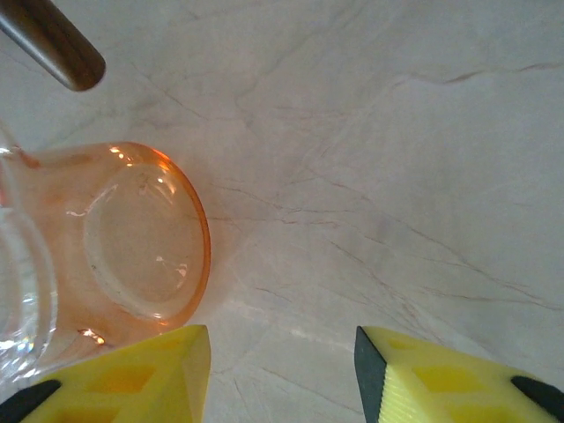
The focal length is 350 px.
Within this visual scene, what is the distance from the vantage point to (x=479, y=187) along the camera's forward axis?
12.8cm

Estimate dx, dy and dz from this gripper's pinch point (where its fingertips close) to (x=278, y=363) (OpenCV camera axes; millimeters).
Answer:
(-1, 36, 70)

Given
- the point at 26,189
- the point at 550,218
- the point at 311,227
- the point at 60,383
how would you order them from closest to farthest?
the point at 60,383 → the point at 550,218 → the point at 311,227 → the point at 26,189

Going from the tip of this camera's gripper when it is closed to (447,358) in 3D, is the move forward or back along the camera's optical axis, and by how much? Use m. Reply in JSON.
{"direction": "back", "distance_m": 0.022}

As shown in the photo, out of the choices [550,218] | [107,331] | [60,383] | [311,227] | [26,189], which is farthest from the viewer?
[26,189]

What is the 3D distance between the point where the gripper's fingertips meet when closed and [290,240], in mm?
69

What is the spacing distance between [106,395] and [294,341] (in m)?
0.111

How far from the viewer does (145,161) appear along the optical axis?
0.611ft

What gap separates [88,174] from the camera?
202 millimetres

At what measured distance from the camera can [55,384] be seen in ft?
0.204

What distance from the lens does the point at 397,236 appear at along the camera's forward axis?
0.140 m

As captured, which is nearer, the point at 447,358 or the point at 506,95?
the point at 447,358

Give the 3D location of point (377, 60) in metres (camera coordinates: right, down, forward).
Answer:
(0.040, -0.061, 0.139)

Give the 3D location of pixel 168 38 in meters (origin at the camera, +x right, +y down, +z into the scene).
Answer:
(-0.056, -0.090, 0.177)

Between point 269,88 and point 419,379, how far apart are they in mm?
131

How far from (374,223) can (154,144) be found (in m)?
0.121

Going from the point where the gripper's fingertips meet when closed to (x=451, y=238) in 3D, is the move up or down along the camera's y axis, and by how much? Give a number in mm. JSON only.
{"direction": "up", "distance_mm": 25}

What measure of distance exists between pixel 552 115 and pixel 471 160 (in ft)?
0.092

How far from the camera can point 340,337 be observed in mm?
151

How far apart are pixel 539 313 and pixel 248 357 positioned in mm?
123

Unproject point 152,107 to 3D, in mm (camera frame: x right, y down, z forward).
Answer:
(-67, -56, 184)

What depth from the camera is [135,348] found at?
0.076 m

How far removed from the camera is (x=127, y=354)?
73mm

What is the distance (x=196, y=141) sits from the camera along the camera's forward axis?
0.571ft

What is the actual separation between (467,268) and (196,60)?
0.154 m

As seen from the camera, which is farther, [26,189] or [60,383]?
[26,189]

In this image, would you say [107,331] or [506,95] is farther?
[107,331]
